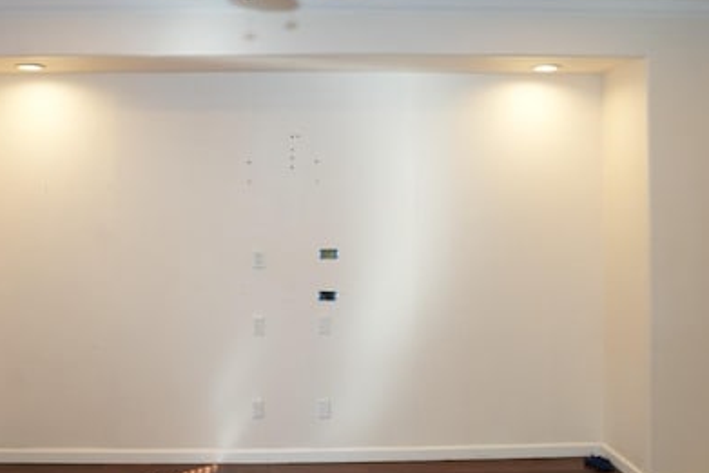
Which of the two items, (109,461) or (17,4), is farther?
(109,461)

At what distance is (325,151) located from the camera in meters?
4.20

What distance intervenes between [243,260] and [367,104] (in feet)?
3.82

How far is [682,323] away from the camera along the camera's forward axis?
3984 millimetres

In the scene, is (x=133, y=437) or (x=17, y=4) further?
(x=133, y=437)

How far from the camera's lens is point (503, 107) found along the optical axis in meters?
4.32

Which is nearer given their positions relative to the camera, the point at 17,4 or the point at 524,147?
the point at 17,4

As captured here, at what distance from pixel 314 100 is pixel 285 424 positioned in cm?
191

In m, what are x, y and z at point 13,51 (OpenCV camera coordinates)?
(-1.76, -0.95, 3.50)

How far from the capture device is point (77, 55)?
140 inches

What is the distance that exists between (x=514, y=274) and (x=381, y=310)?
0.81 meters

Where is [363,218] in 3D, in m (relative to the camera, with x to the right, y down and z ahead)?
(0.05, -0.11, 4.25)

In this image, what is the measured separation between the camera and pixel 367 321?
429 cm

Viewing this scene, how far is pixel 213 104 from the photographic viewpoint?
4098 mm

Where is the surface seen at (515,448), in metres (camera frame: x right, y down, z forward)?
(0.93, 1.24, 4.43)

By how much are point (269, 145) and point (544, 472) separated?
2.41 metres

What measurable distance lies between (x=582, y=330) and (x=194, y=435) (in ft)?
7.73

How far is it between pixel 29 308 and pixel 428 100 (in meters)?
2.63

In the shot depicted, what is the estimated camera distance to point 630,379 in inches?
164

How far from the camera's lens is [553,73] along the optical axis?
14.1ft

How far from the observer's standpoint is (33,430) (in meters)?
4.08
